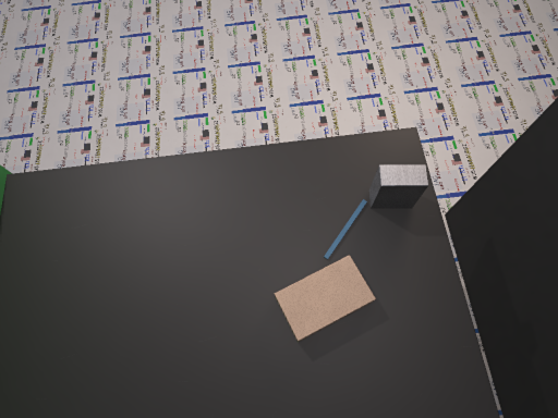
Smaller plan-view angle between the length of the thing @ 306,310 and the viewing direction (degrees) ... 68
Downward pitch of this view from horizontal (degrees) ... 68
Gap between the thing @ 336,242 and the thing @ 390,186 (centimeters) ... 0.7
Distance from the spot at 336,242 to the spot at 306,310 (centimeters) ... 15.9
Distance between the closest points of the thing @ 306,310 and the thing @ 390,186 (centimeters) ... 12.6
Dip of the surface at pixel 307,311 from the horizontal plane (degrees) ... 0
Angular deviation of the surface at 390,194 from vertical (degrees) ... 0
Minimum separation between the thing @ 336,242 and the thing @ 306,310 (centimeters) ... 1.9
